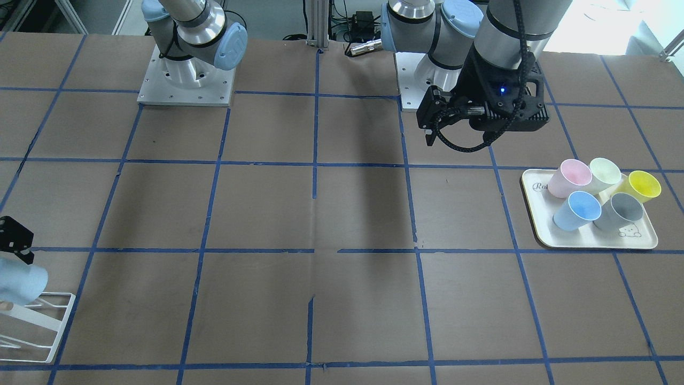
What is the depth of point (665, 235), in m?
0.910
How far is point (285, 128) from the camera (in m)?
1.031
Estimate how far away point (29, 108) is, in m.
1.017
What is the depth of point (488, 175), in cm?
98.2
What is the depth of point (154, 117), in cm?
103.0
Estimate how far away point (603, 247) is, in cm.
88.6
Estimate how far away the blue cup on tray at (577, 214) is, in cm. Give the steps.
Endpoints: (566, 202), (588, 225)
True span ≈ 7.3 cm
Span in pixels = √((588 − 566)² + (225 − 202)²) = 32 px
Focal length ≈ 370 px
Distance = focal length × true span ÷ span in pixels = 370 × 7.3 ÷ 32 = 84.4 cm
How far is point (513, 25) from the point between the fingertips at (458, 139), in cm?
22.1
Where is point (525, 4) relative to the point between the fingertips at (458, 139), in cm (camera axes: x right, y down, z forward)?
-0.5, -9.5, -22.6
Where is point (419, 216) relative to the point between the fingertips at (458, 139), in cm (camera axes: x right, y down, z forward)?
0.7, 14.0, 32.6
